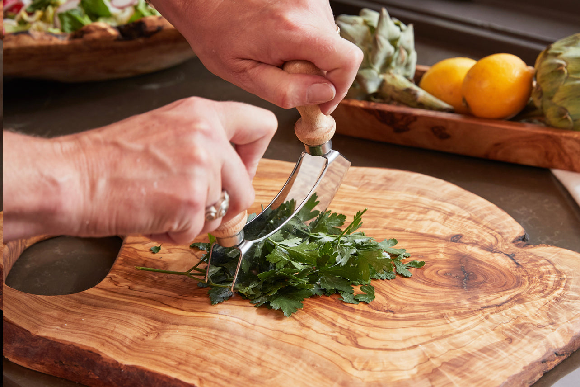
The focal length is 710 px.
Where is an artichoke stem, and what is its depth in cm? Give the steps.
Position in the image: (409, 93)
Endpoints: (382, 82), (452, 110)
Size in pixels = √((452 - 382)² + (110 - 82)²) = 75 px
Physical size ≈ 7.7 cm
Depth = focal length × physical size / size in pixels = 710 × 7.7 / 75 = 72.9 cm
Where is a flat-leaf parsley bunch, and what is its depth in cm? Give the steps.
Position in the image: (303, 263)
Endpoints: (138, 268), (422, 261)
Size in pixels = √((422 - 138)² + (268 - 261)²) = 284 px
Physical size ≈ 21.1 cm
Depth = focal length × physical size / size in pixels = 710 × 21.1 / 284 = 52.8 cm
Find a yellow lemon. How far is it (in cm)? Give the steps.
Position in the image: (498, 86)
Endpoints: (465, 103), (533, 68)
Size in pixels = √((533 - 465)² + (103 - 68)²) = 76 px
Physical size ≈ 7.4 cm
Depth = focal length × physical size / size in pixels = 710 × 7.4 / 76 = 69.1 cm
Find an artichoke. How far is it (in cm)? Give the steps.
Position in the image: (385, 60)
Endpoints: (353, 15), (416, 106)
Size in pixels = √((416 - 353)² + (106 - 15)²) = 111 px
Physical size ≈ 11.5 cm
Depth = focal length × physical size / size in pixels = 710 × 11.5 / 111 = 73.6 cm
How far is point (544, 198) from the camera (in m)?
0.679
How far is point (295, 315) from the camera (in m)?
0.518
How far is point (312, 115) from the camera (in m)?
0.520
